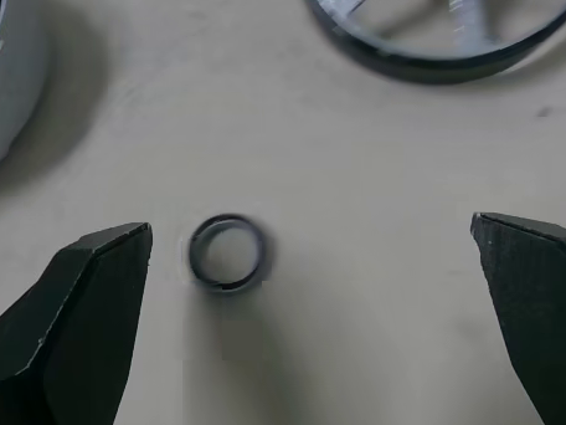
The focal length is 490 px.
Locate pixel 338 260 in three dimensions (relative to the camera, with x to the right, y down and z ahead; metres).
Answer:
(0.013, 0.012, 0.120)

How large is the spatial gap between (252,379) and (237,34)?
9.8 centimetres

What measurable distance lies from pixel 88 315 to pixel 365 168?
0.269ft

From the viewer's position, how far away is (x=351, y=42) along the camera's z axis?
13.2 centimetres

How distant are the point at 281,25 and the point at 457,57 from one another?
0.053 meters

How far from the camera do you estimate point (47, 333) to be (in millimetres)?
60

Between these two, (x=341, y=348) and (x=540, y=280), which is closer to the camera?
(x=540, y=280)

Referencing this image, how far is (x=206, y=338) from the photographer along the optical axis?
0.115m

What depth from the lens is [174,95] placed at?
138mm

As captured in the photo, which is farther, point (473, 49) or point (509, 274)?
point (473, 49)

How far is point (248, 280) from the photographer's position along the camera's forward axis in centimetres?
11.9

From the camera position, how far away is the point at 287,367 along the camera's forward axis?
0.113 metres

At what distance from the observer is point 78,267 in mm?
71

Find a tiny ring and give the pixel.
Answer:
[226, 250]

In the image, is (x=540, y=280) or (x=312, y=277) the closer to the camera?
(x=540, y=280)

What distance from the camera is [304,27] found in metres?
0.145

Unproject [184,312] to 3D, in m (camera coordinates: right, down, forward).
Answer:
(-0.024, 0.024, 0.117)

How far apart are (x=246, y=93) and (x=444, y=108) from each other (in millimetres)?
55
